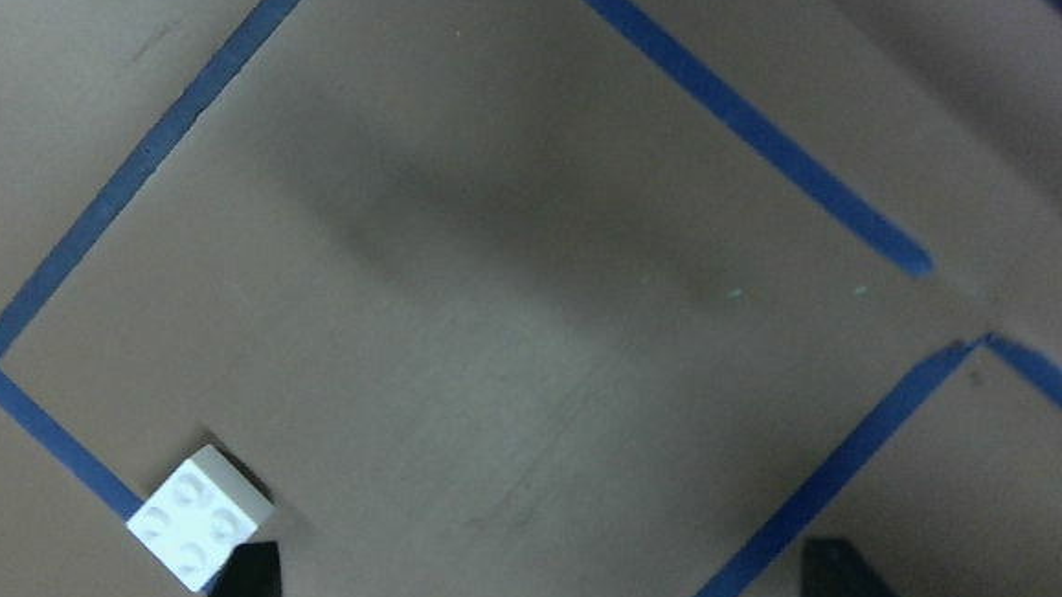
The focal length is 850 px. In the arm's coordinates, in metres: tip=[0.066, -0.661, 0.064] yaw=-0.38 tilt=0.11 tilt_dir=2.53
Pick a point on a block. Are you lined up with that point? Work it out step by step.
Block: at (206, 509)
Where the gripper would land: (555, 421)
Gap right in the picture ≈ -0.104 m
Gap up in the picture ≈ -0.028 m
Picture right, in the arm's axes = (cos(yaw), sin(yaw)) = (cos(-0.38), sin(-0.38)) = (0.929, -0.371)
Picture up, in the arm's axes = (-sin(yaw), cos(yaw)) = (0.371, 0.929)
Move = gap right × picture right + gap up × picture up = -0.104 × (0.929, -0.371) + (-0.028) × (0.371, 0.929) = (-0.107, 0.013) m
New position = tip + move = (0.066, -0.661) + (-0.107, 0.013) = (-0.041, -0.648) m
Distance to move = √((-0.107)² + 0.013²) = 0.108 m
Lined up (within 0.02 m)? 0.108 ≥ 0.02, so no
